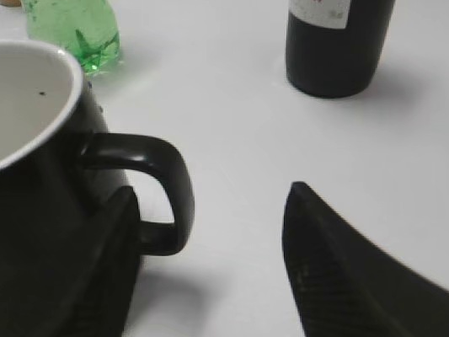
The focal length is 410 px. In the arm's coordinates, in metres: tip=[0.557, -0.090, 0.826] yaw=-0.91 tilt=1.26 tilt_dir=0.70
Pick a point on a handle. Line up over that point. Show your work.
Handle: pixel (170, 190)
Going straight down, the gripper lands at: (226, 311)
Gap right in the picture ≈ -0.014 m
Gap up in the picture ≈ 0.015 m
Picture right, in the arm's axes = (cos(yaw), sin(yaw)) = (cos(-0.91), sin(-0.91)) = (0.614, -0.790)
Picture up, in the arm's axes = (-sin(yaw), cos(yaw)) = (0.790, 0.614)
Move = gap right * picture right + gap up * picture up = -0.014 * (0.614, -0.790) + 0.015 * (0.790, 0.614) = (0.003, 0.020) m
New position = tip + move = (0.557, -0.090) + (0.003, 0.020) = (0.560, -0.070) m
Length of the move = sqrt(0.003^2 + 0.020^2) = 0.02022 m
Lined up already (within 0.02 m)? 0.02022 >= 0.02, so no
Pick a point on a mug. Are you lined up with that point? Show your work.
Mug: pixel (4, 225)
Going straight down, the gripper lands at: (226, 311)
Gap right in the picture ≈ -0.053 m
Gap up in the picture ≈ -0.007 m, ignoring height (the point only appears above the landing spot because of the viewpoint)
Picture right, in the arm's axes = (cos(yaw), sin(yaw)) = (cos(-0.91), sin(-0.91)) = (0.614, -0.790)
Picture up, in the arm's axes = (-sin(yaw), cos(yaw)) = (0.790, 0.614)
Move = gap right * picture right + gap up * picture up = -0.053 * (0.614, -0.790) + (-0.007) * (0.790, 0.614) = (-0.038, 0.038) m
New position = tip + move = (0.557, -0.090) + (-0.038, 0.038) = (0.519, -0.052) m
Length of the move = sqrt((-0.038)^2 + 0.038^2) = 0.054 m
Lined up (within 0.02 m)? 0.054 >= 0.02, so no
